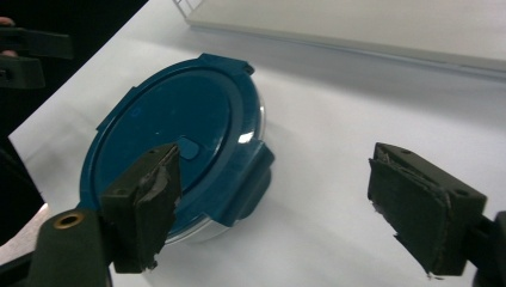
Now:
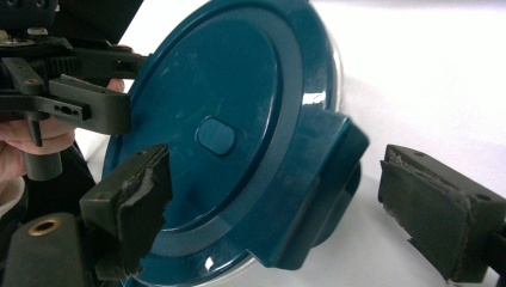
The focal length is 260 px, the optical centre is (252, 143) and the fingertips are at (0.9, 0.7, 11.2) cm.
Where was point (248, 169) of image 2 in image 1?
[204, 168]
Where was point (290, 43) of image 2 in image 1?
[236, 98]
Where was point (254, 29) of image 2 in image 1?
[216, 85]
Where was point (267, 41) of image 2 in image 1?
[223, 94]
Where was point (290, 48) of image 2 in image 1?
[235, 101]
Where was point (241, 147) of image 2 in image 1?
[203, 156]
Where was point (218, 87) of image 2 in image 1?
[188, 117]
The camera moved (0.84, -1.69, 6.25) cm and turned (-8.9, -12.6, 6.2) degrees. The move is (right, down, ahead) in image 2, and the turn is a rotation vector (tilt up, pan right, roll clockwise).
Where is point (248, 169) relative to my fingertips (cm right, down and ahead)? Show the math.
Match in image 1: (204, 168)
Lens distortion: small
Without the rotation = (204, 168) rotated by (8.9, 12.6, -6.2) degrees = (263, 129)
Disparity in y = 129 - 169 = -40 px
Pixels from centre = 129 - 143 = -14 px
Depth = (focal length · move down - pixels from centre · move ahead) / disparity = (260 · (-1.69) - (-14) · 6.25) / (-40) = (-439.4 - (-87.5)) / (-40) = -351.9 / (-40) = 8.8 cm
Right of the camera = (x - centre x) · depth / focal length = (248 - 252) · 8.8 / 260 = -0.1 cm
Down from the camera = (y - centre y) · depth / focal length = (169 - 143) · 8.8 / 260 = 0.9 cm
Offset = (right, down, depth) - fingertips = (-0.1, 0.9, 8.8) - (0.9, 0.7, 11.2) = (-1.0, 0.2, -2.4) cm
Is that point where the fingertips would close? yes
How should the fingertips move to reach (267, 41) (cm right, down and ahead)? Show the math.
Match in image 1: (223, 94)
Lens distortion: small, but the shift is too small to rely on once the turn is undone
Depth by eye ≈ 10.6 cm
Right of the camera = (x - centre x) · depth / focal length = (267 - 252) · 10.6 / 260 = 0.6 cm
Down from the camera = (y - centre y) · depth / focal length = (41 - 143) · 10.6 / 260 = -4.2 cm
Offset = (right, down, depth) - fingertips = (0.6, -4.2, 10.6) - (0.9, 0.7, 11.2) = (-0.3, -4.9, -0.6) cm
Is that point where the fingertips would close? no
